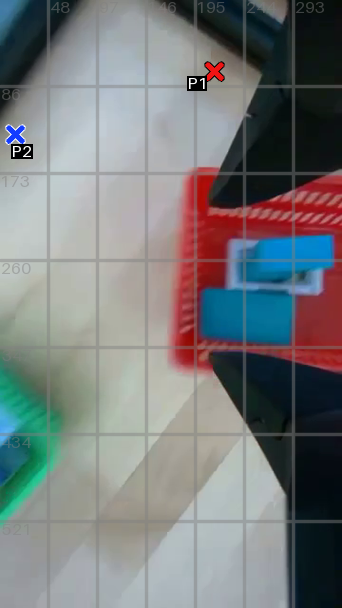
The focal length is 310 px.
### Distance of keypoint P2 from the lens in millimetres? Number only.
231

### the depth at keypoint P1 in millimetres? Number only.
227

